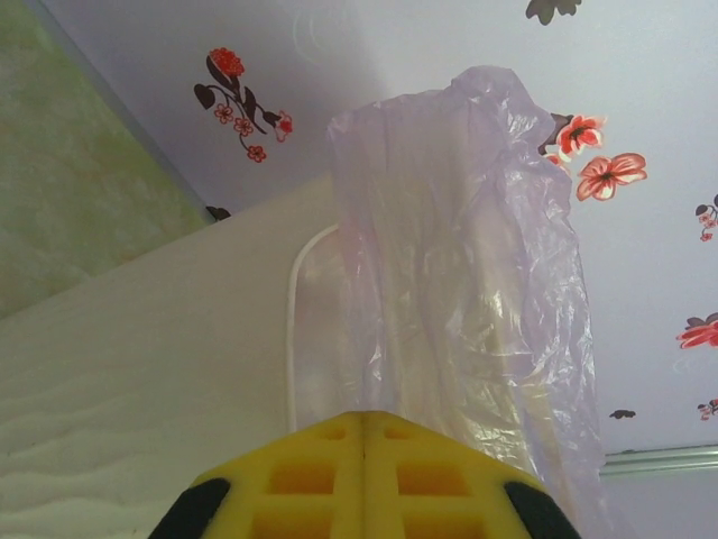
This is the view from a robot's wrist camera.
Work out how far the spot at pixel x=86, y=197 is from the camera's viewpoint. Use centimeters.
roughly 35.6cm
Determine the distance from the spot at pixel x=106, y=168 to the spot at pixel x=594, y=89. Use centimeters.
roughly 44.5cm
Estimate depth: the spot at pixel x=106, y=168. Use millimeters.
roughly 380mm
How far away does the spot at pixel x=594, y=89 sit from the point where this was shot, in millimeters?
roughly 404mm
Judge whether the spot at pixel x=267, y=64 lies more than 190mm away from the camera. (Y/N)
Y
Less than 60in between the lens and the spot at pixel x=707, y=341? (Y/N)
Y
